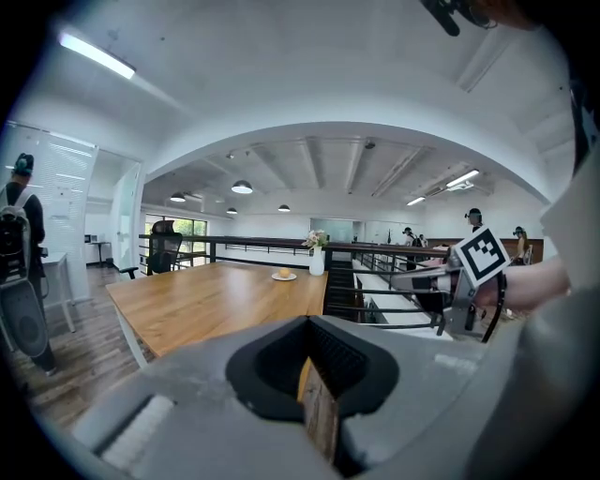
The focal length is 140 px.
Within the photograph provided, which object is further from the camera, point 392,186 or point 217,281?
point 392,186

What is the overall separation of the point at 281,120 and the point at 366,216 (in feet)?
18.911

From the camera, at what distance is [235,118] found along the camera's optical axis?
4.390ft

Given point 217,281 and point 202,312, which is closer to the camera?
point 202,312

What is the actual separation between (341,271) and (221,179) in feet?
20.062

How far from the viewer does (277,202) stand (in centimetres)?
674.6

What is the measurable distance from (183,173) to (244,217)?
3.477m

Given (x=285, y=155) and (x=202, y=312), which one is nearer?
(x=202, y=312)

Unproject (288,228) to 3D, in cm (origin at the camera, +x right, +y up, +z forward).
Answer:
(-65.9, 66.3, 675.5)

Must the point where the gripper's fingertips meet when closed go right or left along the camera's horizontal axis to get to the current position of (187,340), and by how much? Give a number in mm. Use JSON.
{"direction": "left", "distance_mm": 294}

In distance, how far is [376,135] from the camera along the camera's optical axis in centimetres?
117.9

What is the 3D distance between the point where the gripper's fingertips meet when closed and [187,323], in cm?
44.2

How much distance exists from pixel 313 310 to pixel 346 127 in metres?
1.611

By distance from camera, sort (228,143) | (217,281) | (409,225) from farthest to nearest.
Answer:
1. (409,225)
2. (228,143)
3. (217,281)

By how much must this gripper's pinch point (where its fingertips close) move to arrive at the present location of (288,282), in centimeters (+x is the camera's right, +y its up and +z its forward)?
(-8.6, -18.0, 67.9)

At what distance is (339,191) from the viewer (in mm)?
6254

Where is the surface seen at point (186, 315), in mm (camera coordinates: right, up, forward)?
(-374, -238, 350)

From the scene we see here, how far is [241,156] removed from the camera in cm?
378.5

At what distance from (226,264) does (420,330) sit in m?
2.063

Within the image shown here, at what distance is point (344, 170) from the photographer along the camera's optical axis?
182.16 inches

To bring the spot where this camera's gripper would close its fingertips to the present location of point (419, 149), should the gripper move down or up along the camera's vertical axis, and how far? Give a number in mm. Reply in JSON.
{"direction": "up", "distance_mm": 2224}

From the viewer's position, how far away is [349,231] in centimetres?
638.3

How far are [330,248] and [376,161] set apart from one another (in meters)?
4.190

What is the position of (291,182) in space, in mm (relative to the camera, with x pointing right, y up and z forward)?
(-471, 2593, 5841)

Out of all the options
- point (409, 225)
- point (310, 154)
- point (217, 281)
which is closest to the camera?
point (217, 281)

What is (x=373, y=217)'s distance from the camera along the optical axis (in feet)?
19.617

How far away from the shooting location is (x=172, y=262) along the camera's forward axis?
1258 mm
